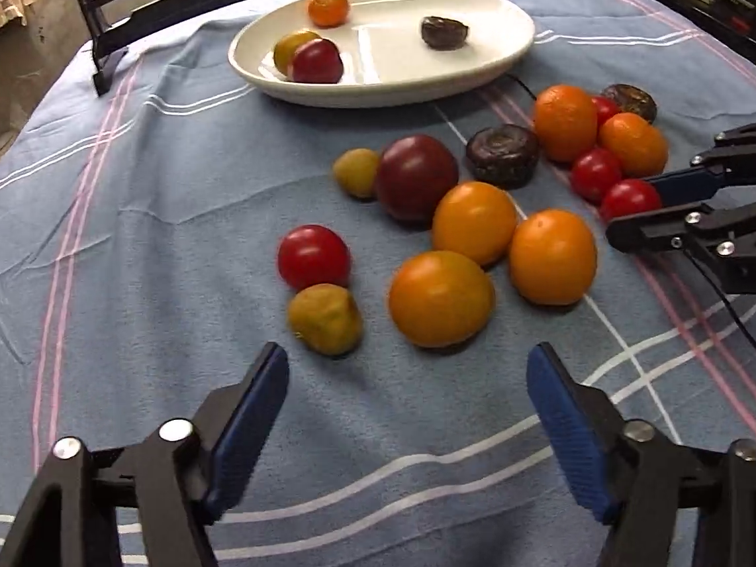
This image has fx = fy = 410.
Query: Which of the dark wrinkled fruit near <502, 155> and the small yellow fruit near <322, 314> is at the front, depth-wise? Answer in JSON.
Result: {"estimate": "small yellow fruit"}
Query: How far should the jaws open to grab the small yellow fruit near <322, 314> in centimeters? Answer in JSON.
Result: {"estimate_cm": 2.6}
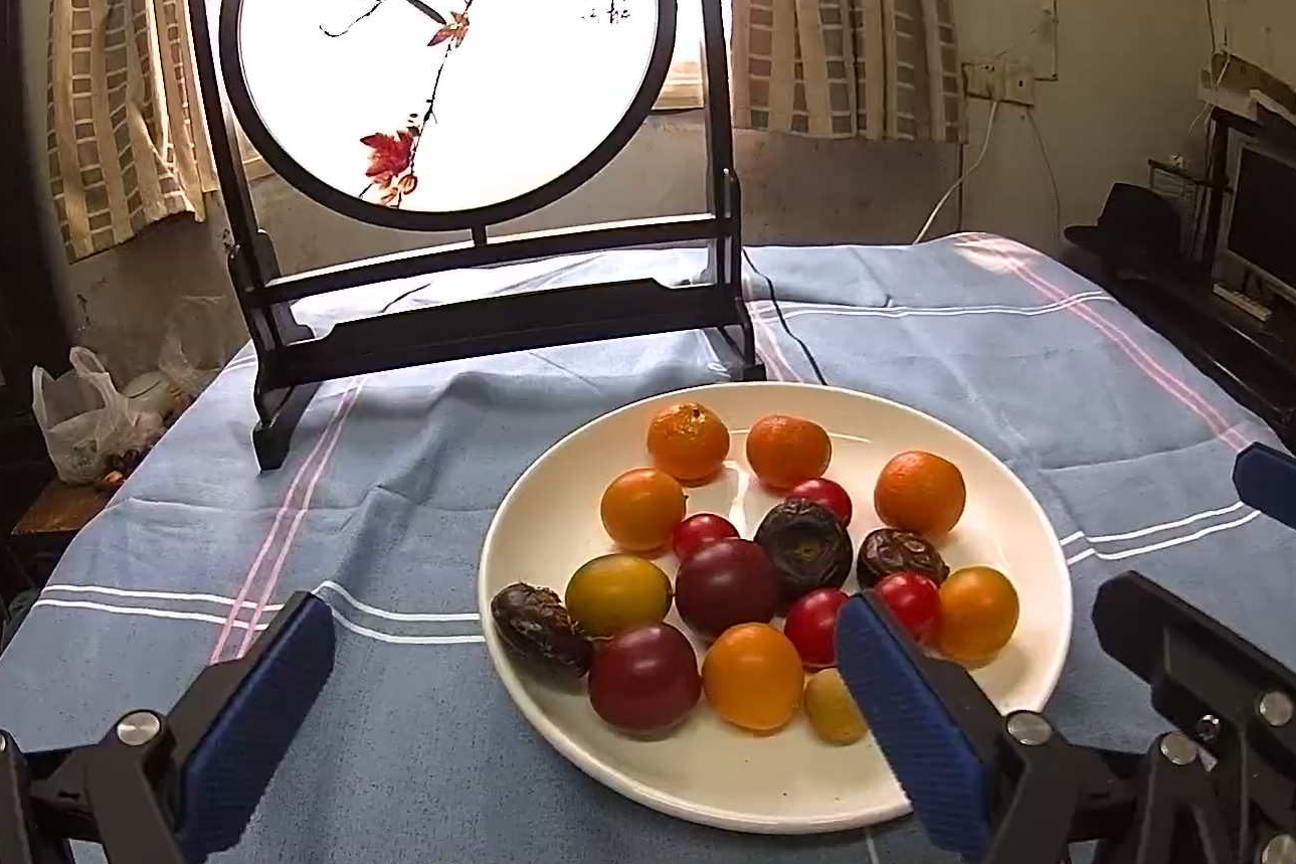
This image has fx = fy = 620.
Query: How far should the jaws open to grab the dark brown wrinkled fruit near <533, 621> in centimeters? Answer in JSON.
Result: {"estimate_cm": 2.3}
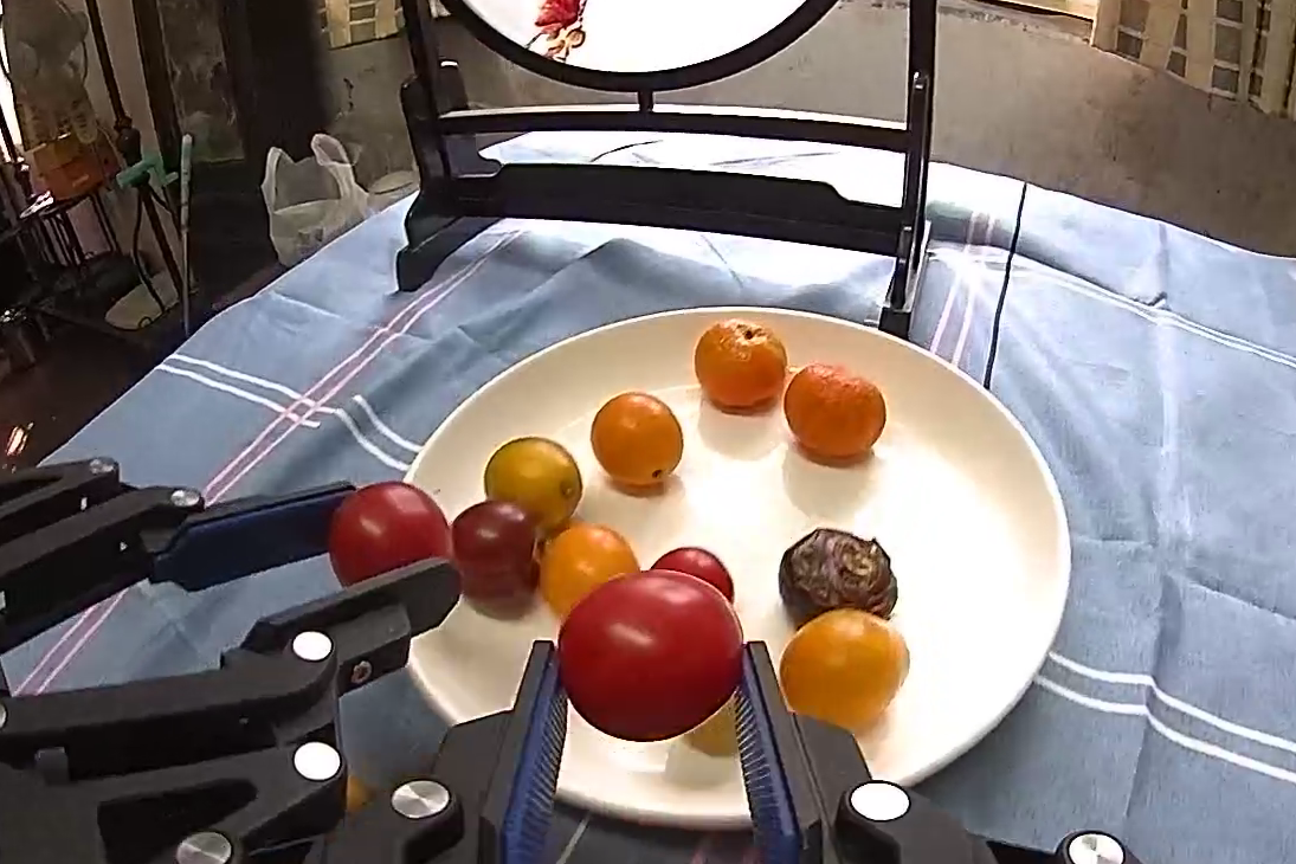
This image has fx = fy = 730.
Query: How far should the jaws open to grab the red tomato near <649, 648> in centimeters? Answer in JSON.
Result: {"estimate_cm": 2.9}
